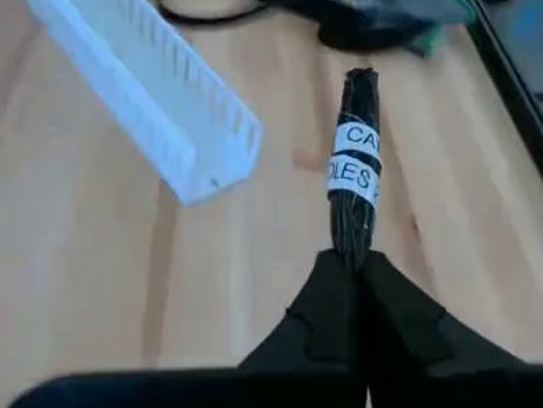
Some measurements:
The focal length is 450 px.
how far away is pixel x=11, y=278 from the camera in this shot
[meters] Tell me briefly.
Close to 0.229 meters.
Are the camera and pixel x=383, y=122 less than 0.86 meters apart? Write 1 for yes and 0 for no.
1
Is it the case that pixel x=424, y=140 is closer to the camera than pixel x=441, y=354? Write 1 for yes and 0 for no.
0
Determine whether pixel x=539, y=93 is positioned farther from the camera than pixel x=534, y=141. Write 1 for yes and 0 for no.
1
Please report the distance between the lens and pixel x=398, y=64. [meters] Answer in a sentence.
It's 0.417 meters away.
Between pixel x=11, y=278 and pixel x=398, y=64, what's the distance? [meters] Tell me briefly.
About 0.354 meters.
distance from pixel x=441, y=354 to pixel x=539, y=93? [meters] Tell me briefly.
Somewhere around 2.244 meters.
